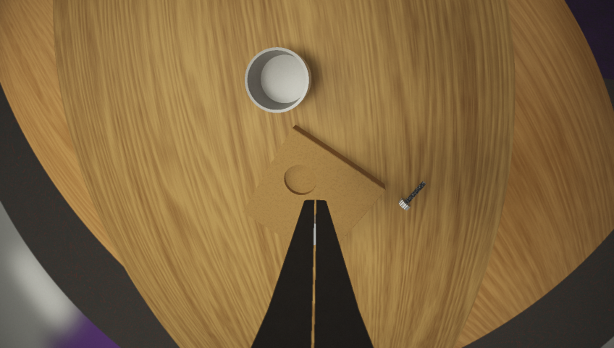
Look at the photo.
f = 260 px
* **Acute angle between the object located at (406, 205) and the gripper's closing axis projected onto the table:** 56°
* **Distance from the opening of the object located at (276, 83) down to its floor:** 2 cm
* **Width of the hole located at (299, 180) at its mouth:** 2 cm
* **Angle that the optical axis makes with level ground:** 65°
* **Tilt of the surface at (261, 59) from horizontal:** 85°
